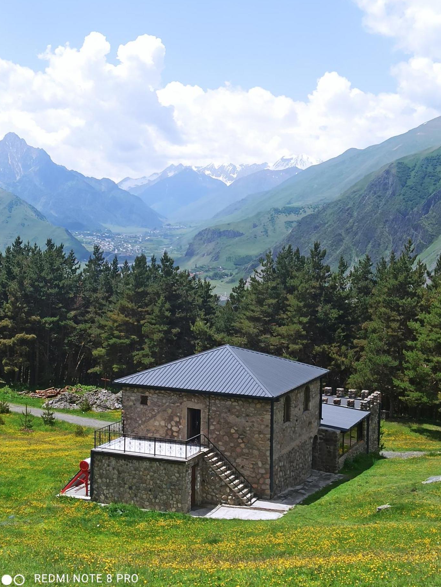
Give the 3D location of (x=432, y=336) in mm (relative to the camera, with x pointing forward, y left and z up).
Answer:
(47772, -18483, -3757)

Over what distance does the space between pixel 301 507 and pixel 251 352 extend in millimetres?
9477

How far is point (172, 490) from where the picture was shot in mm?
23391

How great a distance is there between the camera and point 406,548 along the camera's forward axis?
1564 cm

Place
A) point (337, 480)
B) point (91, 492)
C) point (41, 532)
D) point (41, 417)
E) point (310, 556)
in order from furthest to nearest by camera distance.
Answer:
1. point (41, 417)
2. point (337, 480)
3. point (91, 492)
4. point (41, 532)
5. point (310, 556)

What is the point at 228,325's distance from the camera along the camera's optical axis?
65594mm

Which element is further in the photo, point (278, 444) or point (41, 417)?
point (41, 417)

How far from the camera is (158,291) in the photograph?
223 ft

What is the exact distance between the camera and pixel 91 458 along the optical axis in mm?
24845

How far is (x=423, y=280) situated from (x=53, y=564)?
51218 mm

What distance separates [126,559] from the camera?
1548cm

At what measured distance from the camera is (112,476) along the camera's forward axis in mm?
24508

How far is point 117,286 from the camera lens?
248 ft

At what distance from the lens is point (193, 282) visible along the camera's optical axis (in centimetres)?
7721

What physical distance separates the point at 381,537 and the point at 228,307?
51.4 metres

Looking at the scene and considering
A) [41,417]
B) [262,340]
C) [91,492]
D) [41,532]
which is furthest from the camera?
[262,340]

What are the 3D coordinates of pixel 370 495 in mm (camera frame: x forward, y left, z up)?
(24195, -6613, -8918)

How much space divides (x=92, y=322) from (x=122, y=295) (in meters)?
5.77

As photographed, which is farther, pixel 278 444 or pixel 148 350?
pixel 148 350

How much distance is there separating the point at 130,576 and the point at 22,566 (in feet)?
9.71

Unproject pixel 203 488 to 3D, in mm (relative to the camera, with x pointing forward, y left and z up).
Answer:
(25040, 779, -8928)

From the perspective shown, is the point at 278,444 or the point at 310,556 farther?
the point at 278,444

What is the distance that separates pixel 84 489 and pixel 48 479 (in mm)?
2039
